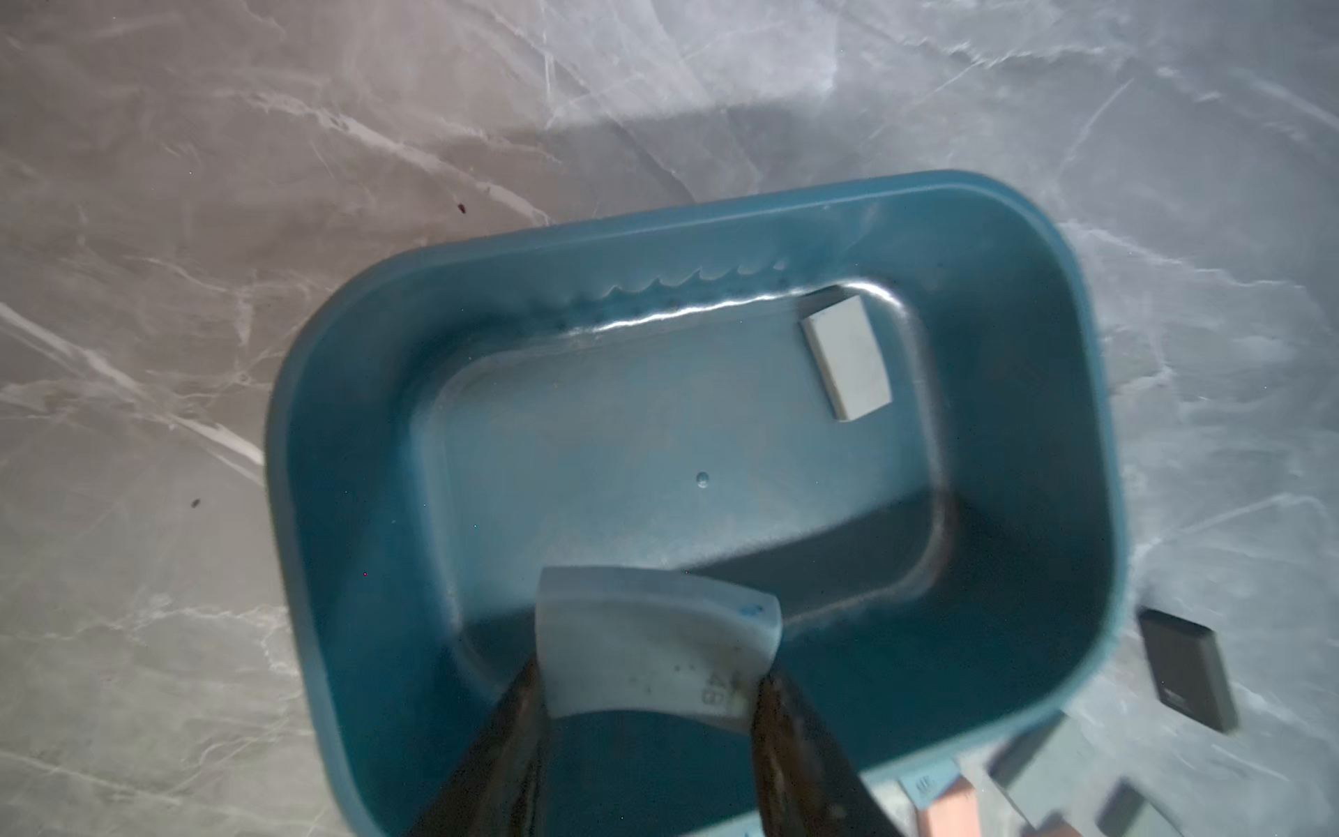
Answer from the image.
Q: The grey eraser seen at (848,359): how wide?
A: 1.1 inches
Q: What length does the grey eraser seen at (848,359) have?
A: 1.8 inches
Q: How far off is the storage box seen at (1014,376) from the grey eraser seen at (848,359)?
A: 2.3 inches
